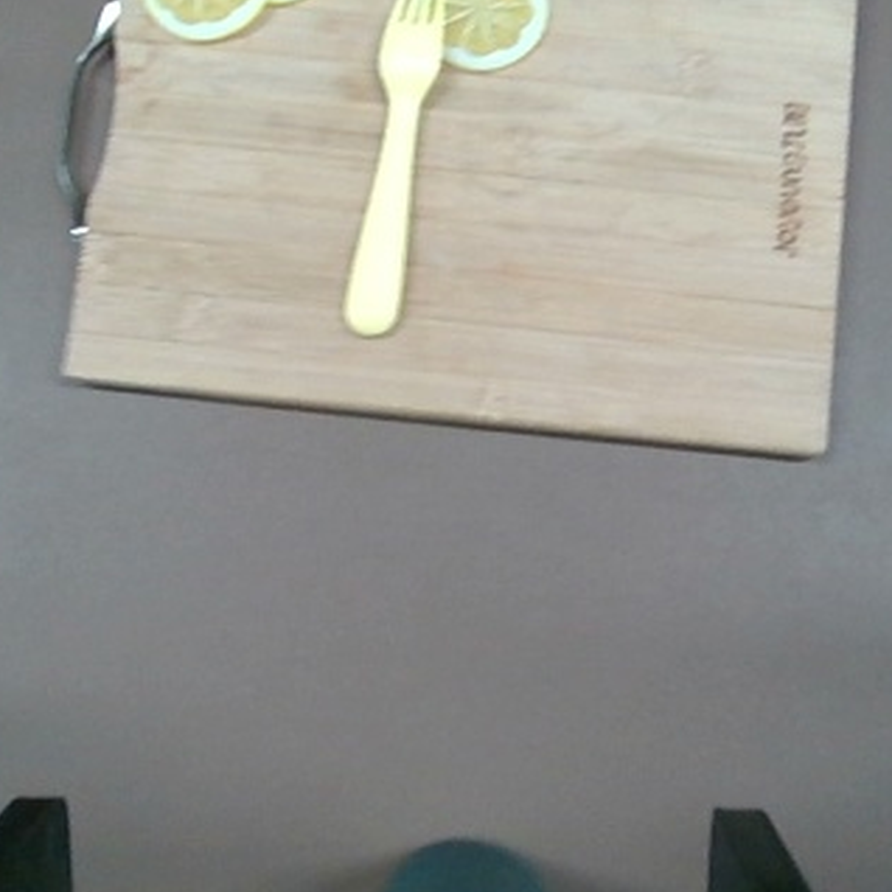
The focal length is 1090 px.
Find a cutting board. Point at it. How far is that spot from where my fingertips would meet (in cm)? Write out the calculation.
Where the fingertips would meet: pixel (391, 866), depth: about 16.4 cm
Cutting board: pixel (624, 262), depth: about 47.3 cm
Ahead = object depth - fingertip depth = 47.3 - 16.4 = 30.9 cm
Right of the fingertips: about 8.1 cm
Down from the fingertips: about -14.6 cm
Straight-line distance = sqrt(ahead^2 + right^2 + down^2) = sqrt(30.9^2 + 8.1^2 + (-14.6)^2) = 35.1 cm
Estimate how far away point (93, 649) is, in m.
0.471
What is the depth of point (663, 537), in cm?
47.6
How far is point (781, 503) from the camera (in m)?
0.477
